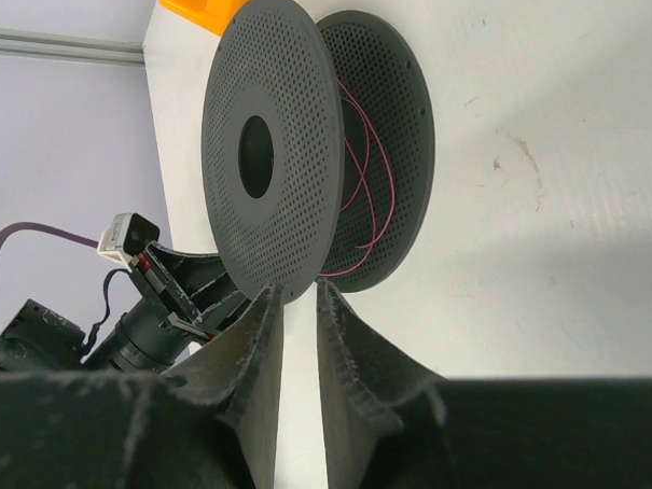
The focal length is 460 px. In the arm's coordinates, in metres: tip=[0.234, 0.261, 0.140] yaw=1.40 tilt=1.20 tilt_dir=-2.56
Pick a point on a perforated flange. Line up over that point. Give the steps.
Perforated flange: at (273, 130)
Where the gripper would land: (533, 246)
Gap right in the image ≈ -0.132 m
Gap up in the image ≈ 0.058 m
Image right, in the arm's axes = (cos(yaw), sin(yaw)) = (cos(1.40), sin(1.40)) = (0.170, 0.985)
Image up, in the arm's axes = (-sin(yaw), cos(yaw)) = (-0.985, 0.170)
Move = gap right × image right + gap up × image up = -0.132 × (0.170, 0.985) + 0.058 × (-0.985, 0.170) = (-0.080, -0.120) m
Goal = tip + move = (0.234, 0.261) + (-0.080, -0.120) = (0.154, 0.141) m
Distance to move = √((-0.080)² + (-0.120)²) = 0.144 m
Lined up before the move (within 0.02 m)? 0.144 ≥ 0.02, so no
